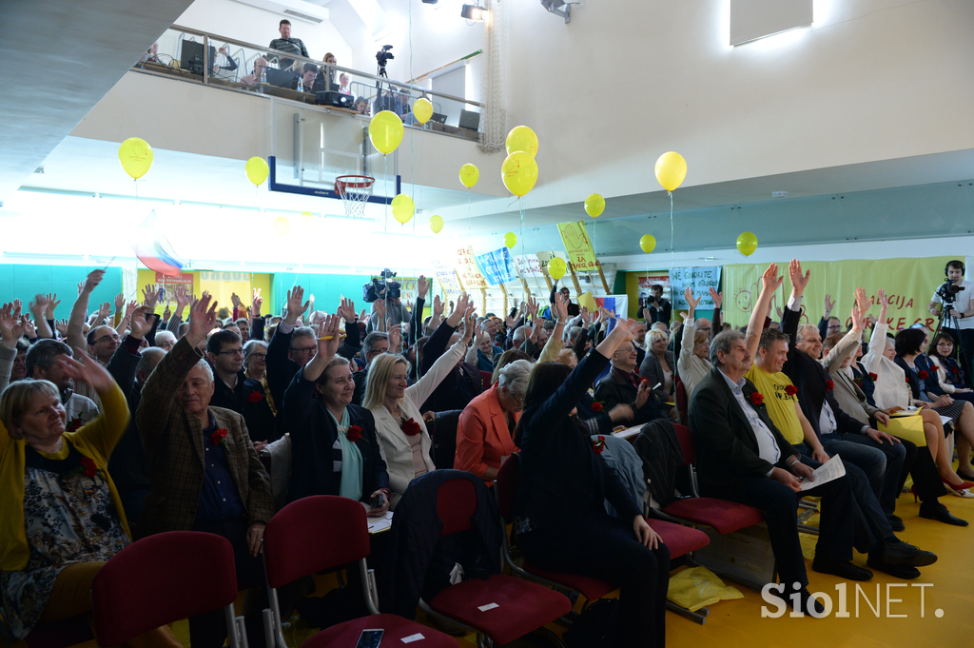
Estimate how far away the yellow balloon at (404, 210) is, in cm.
796.1
